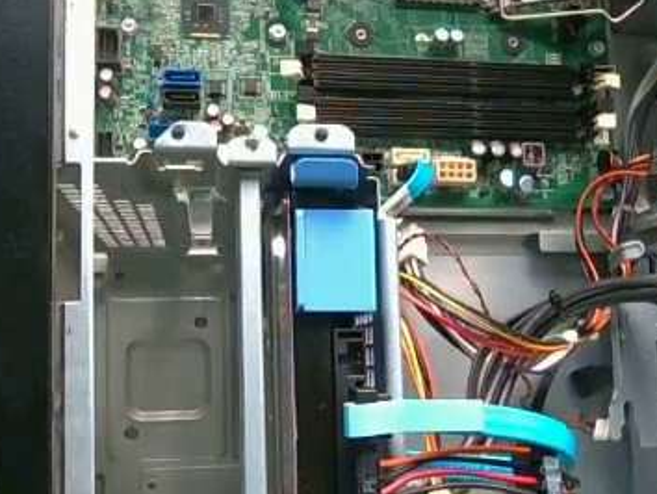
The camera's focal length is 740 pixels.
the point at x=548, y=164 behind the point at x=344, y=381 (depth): 174 mm
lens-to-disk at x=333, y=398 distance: 191 mm
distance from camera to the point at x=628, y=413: 315 mm
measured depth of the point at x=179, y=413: 334 mm
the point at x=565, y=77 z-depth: 368 mm
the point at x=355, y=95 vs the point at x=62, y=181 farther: the point at x=355, y=95
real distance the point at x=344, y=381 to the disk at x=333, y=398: 5 mm
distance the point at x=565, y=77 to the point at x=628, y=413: 165 mm
